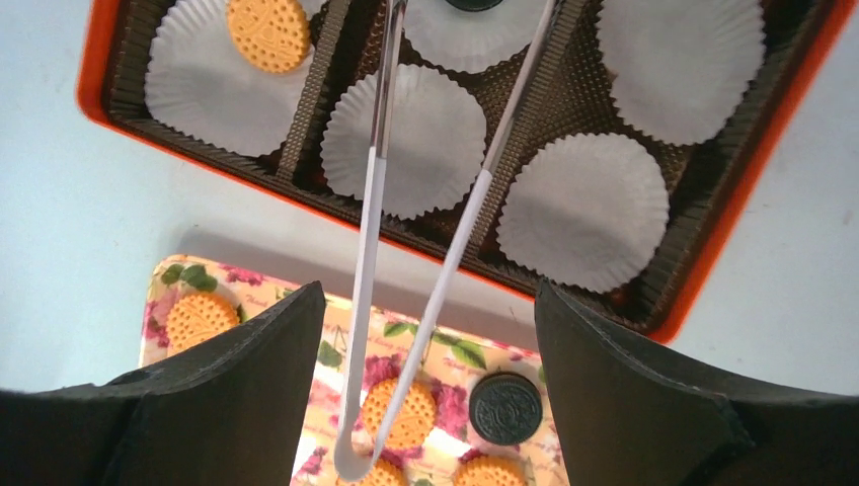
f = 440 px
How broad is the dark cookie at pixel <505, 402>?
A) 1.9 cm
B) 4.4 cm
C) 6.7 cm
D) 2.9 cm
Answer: B)
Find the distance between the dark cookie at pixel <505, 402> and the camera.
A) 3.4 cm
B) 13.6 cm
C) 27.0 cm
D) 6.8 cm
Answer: C)
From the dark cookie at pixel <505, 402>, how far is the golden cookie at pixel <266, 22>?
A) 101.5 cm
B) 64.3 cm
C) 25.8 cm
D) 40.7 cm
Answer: C)
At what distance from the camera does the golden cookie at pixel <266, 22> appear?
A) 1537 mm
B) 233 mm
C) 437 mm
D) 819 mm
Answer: B)
